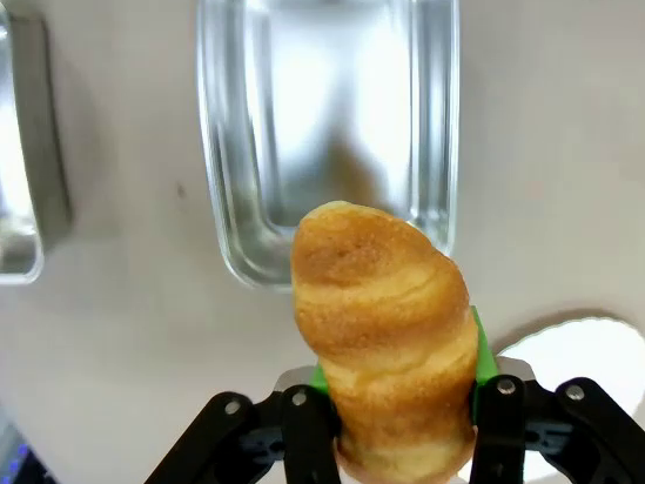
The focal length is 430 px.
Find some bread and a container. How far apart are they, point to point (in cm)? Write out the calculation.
Bread: pixel (381, 301), depth ~ 10.4 cm
Container: pixel (329, 56), depth ~ 24.0 cm
Difference across the image ~ 12.2 cm
Depth difference = 24.0 - 10.4 = 13.6 cm
Straight-line distance = sqrt(difference across the image**2 + depth difference**2) = sqrt(12.2**2 + 13.6**2) = 18.3 cm
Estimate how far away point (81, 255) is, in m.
0.274
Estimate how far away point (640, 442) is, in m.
0.078
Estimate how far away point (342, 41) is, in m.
0.238
